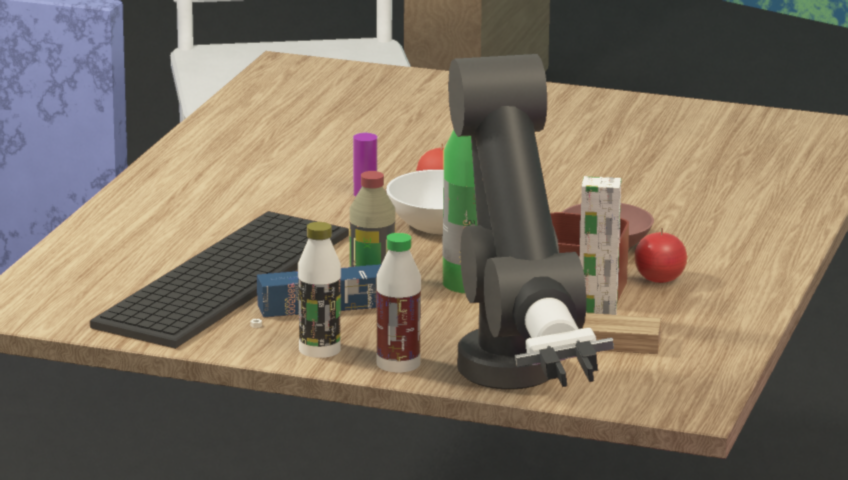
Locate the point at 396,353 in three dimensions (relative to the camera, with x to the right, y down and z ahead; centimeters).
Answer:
(-3.4, 14.0, 377.2)

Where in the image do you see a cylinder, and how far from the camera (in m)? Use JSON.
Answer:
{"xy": [364, 157], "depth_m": 4.305}

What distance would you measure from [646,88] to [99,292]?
317.0 cm

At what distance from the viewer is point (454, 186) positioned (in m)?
3.96

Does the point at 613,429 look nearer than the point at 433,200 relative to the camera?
Yes

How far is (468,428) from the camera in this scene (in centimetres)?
533.9

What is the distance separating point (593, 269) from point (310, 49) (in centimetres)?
200.6

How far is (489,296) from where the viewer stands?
11.996ft

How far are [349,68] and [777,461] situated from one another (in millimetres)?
1040

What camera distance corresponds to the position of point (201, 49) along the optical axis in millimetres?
5803

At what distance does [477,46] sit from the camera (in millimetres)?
6563

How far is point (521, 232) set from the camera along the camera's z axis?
364.0 cm

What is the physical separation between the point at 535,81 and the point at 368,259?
41.7 centimetres

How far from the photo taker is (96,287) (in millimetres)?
4023

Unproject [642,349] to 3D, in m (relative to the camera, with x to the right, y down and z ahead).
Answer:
(0.273, 0.137, 3.837)

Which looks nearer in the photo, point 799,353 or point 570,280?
point 570,280

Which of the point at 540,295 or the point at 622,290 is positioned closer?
the point at 540,295

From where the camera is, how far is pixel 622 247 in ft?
13.08
